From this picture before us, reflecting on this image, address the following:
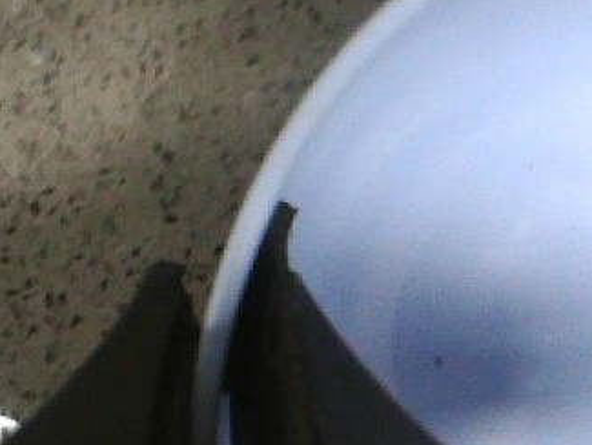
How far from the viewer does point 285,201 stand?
13.0cm

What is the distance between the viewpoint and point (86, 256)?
0.152 meters

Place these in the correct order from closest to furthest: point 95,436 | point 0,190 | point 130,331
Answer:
point 95,436, point 130,331, point 0,190

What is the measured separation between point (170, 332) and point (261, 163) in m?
0.059

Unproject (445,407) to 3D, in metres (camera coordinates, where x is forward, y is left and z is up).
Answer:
(0.167, -0.026, -0.033)

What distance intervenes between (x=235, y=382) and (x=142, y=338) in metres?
0.021

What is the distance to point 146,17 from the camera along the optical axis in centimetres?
15.1

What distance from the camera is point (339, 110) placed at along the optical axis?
0.136 metres

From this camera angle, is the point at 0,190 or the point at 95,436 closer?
the point at 95,436

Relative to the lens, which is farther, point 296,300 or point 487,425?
point 487,425

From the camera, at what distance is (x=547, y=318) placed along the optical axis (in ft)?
0.553

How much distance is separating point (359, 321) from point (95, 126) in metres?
0.057

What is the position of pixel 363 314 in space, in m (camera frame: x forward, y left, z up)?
(0.160, -0.012, -0.016)

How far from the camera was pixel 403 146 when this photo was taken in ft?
0.496

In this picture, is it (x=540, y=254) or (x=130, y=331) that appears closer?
(x=130, y=331)

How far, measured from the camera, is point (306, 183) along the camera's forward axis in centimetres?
14.2

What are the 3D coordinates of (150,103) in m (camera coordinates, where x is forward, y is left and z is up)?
(0.152, 0.025, 0.021)

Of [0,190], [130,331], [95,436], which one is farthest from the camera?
[0,190]

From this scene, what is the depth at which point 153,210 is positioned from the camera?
15.3cm

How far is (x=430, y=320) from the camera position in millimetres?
165

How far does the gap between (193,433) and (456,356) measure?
7.1 centimetres

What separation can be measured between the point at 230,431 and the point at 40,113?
66mm
